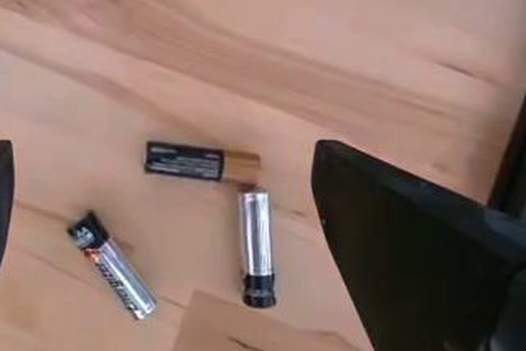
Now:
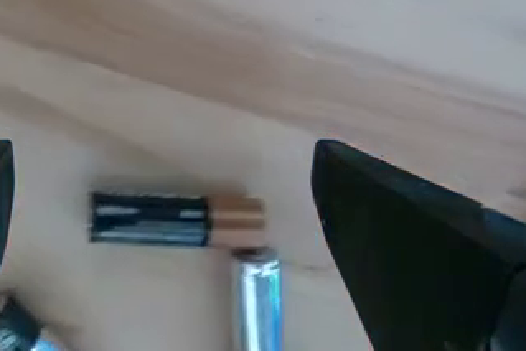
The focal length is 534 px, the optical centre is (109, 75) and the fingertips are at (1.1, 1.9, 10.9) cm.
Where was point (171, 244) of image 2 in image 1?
[197, 178]
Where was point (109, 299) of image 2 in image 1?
[156, 212]
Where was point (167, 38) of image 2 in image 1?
[197, 49]
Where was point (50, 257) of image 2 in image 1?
[118, 182]
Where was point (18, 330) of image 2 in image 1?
[94, 230]
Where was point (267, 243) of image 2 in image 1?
[261, 183]
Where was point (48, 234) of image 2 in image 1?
[117, 168]
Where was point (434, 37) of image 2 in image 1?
[368, 56]
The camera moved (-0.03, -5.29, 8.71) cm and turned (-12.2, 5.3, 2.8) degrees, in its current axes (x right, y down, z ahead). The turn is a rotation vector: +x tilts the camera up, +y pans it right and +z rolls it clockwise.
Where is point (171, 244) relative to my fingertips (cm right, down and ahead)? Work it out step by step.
Match in image 1: (197, 178)
Lens distortion: small
With the camera's turn undone = (197, 178) rotated by (12.2, -5.3, -2.8) degrees = (148, 59)
Parallax in y = 59 − 244 = -185 px
Pixels from centre = 59 − 75 = -16 px
Depth = (focal length × move down − pixels from centre × move ahead) ÷ parallax = (534 × (-5.29) − (-16) × 8.71) ÷ (-185) = (-2824.86 − (-139.36)) ÷ (-185) = -2685.5 ÷ (-185) = 14.5 cm
Right of the camera = (x − centre x) × depth ÷ focal length = (171 − 109) × 14.5 ÷ 534 = 1.7 cm
Down from the camera = (y − centre y) × depth ÷ focal length = (244 − 75) × 14.5 ÷ 534 = 4.6 cm
Offset = (right, down, depth) − fingertips = (1.7, 4.6, 14.5) − (1.1, 1.9, 10.9) = (0.6, 2.7, 3.6) cm
Between the fingers? no
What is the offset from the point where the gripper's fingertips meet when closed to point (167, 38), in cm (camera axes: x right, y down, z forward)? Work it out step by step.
Match in image 1: (197, 49)
Lens distortion: small
With the camera's turn undone = (197, 49) rotated by (12.2, -5.3, -2.8) degrees = (145, -70)
Parallax in y = -70 − 38 = -108 px
Pixels from centre = -70 − 75 = -145 px
Depth = (focal length × move down − pixels from centre × move ahead) ÷ parallax = (534 × (-5.29) − (-145) × 8.71) ÷ (-108) = (-2824.86 − (-1262.95)) ÷ (-108) = -1561.91 ÷ (-108) = 14.5 cm
Right of the camera = (x − centre x) × depth ÷ focal length = (167 − 109) × 14.5 ÷ 534 = 1.6 cm
Down from the camera = (y − centre y) × depth ÷ focal length = (38 − 75) × 14.5 ÷ 534 = -1.0 cm
Offset = (right, down, depth) − fingertips = (1.6, -1.0, 14.5) − (1.1, 1.9, 10.9) = (0.5, -2.9, 3.6) cm
Between the fingers? no
